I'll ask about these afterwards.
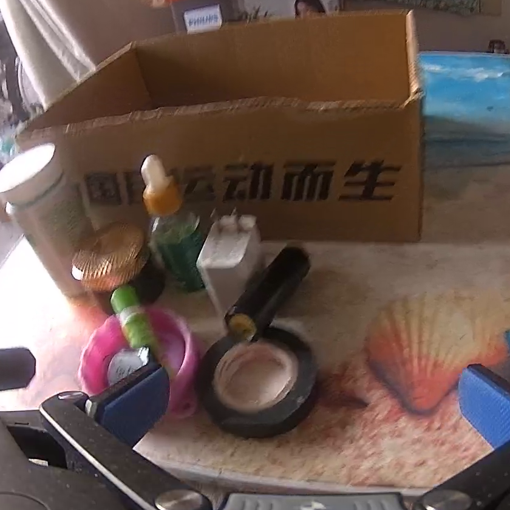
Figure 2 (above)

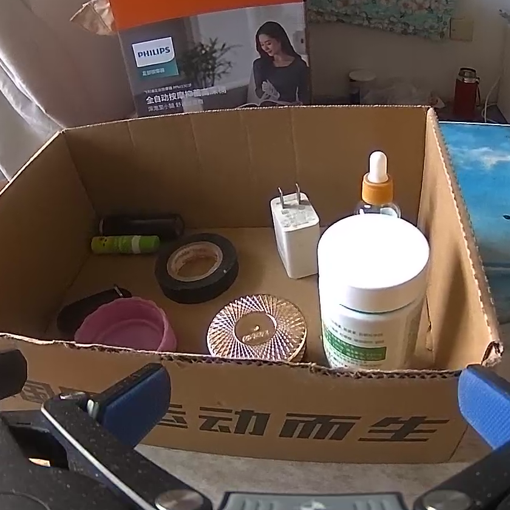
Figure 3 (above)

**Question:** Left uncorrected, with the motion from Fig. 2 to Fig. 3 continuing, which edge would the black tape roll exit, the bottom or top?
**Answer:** top

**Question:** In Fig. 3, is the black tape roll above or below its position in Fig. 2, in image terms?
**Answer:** above

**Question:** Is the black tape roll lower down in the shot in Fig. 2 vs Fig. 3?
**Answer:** yes

